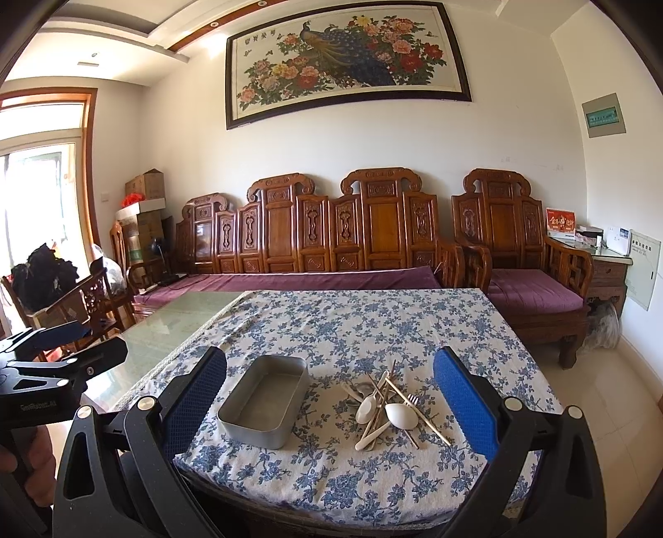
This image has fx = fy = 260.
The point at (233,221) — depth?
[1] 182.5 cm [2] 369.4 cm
1
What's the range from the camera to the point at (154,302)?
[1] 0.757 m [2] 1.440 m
2
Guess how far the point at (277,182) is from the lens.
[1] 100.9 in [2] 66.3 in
2
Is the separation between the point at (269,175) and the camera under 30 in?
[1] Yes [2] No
2
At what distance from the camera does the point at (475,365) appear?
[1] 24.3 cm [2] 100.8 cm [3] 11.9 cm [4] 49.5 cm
4
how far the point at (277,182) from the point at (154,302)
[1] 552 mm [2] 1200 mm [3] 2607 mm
2
